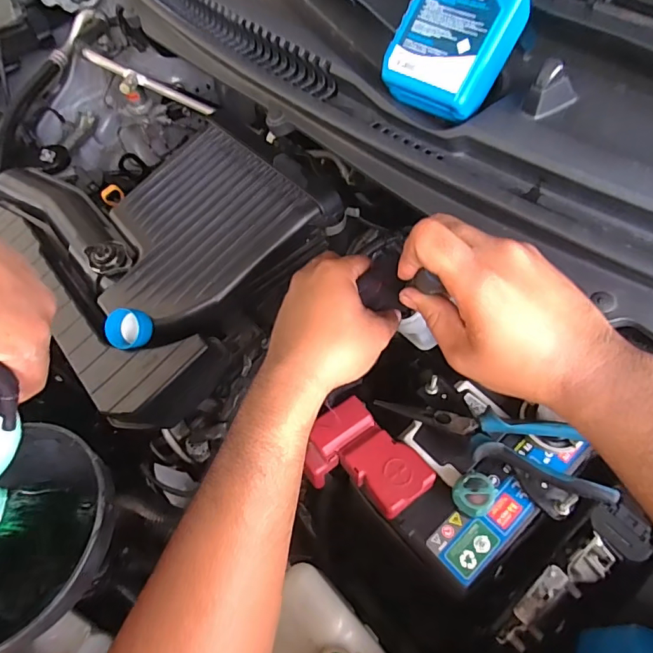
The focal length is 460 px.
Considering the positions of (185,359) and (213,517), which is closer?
(213,517)

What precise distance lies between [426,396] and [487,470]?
0.269 ft

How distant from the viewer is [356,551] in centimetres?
53.2

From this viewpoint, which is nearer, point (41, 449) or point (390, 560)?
point (41, 449)

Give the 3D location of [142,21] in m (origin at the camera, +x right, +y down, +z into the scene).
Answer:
(-0.247, -0.409, 0.620)

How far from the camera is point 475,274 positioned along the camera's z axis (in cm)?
24.5

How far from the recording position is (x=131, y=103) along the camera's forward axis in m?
0.856

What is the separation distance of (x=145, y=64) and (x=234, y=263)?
652 mm

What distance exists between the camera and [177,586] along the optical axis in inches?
10.10

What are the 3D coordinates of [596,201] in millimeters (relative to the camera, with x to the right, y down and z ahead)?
(186, -86, 318)

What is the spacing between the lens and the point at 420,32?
0.335 meters

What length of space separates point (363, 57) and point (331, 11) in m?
0.098

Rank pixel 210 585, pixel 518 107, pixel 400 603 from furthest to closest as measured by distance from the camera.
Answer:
pixel 400 603 → pixel 518 107 → pixel 210 585

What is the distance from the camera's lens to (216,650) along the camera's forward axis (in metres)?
0.250

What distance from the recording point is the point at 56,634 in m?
0.375

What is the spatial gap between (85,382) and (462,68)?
1.440 ft

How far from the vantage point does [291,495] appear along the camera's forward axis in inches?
11.57

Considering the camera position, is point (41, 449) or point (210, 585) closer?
point (210, 585)

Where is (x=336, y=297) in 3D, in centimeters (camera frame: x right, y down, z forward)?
(0.7, -2.0, 32.4)

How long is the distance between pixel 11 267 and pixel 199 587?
7.82 inches

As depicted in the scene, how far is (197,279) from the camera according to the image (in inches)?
19.37

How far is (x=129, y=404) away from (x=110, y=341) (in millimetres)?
73

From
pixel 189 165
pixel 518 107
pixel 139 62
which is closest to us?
pixel 518 107
